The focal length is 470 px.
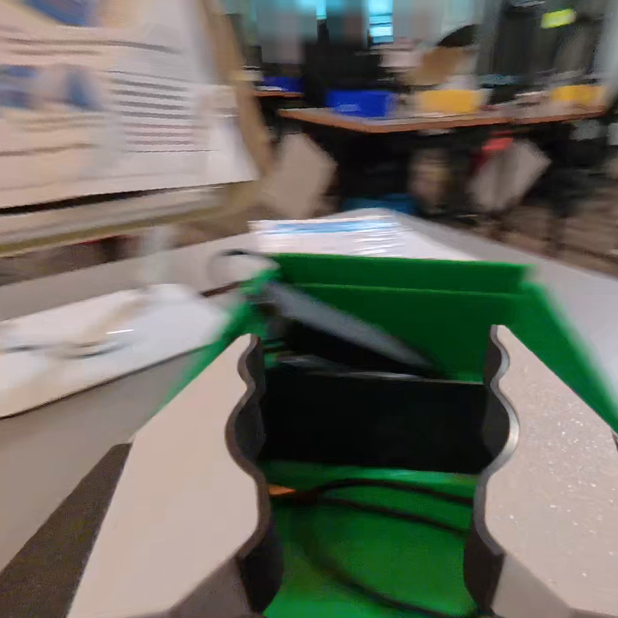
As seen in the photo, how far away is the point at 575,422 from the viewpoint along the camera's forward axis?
8.6cm

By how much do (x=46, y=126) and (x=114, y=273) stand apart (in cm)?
30.4

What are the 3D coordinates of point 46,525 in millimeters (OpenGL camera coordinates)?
(-40, -35, -76)

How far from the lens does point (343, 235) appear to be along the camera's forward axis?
763mm

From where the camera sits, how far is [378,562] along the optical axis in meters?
0.240

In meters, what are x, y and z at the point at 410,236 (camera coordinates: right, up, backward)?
(0.171, 0.107, -0.760)

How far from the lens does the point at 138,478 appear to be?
0.274 feet

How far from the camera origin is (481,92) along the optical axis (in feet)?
16.590

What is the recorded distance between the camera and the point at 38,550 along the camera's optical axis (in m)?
0.072

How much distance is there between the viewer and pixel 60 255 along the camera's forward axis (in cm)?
286.6

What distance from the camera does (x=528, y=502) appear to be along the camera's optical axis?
0.226 ft

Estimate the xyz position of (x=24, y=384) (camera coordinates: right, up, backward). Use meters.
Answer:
(-0.226, -0.069, -0.419)

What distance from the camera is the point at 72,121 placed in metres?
0.365
